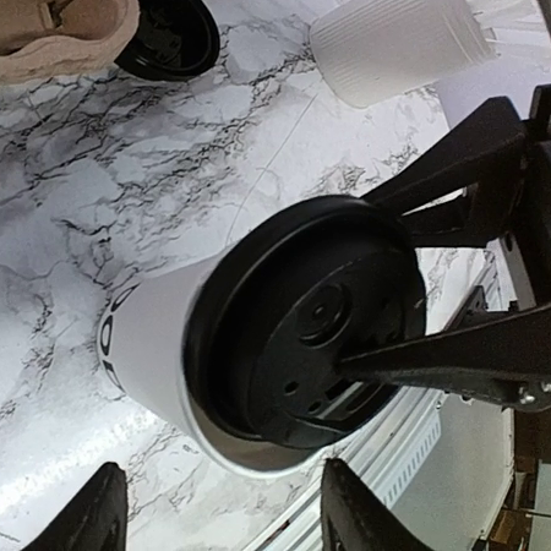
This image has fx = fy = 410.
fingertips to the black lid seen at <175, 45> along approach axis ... 22.7 cm
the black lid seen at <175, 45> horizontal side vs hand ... Left
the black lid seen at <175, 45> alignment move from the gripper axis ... Left: 3.1 cm; up: 11.7 cm
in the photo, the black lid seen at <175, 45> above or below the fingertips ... Above
